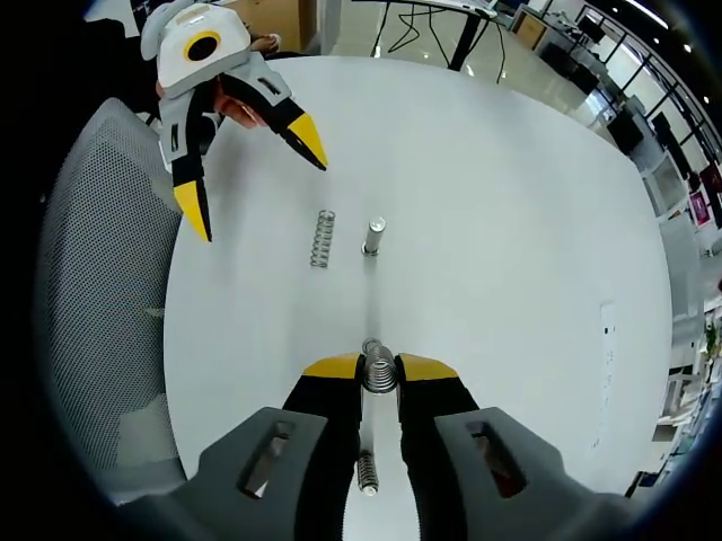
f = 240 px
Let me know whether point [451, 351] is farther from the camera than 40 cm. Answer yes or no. No.
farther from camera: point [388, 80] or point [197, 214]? point [388, 80]
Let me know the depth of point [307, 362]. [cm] 18.6
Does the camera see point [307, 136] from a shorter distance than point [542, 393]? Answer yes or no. Yes.
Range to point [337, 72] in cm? 31.8
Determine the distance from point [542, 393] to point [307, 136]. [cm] 35.7
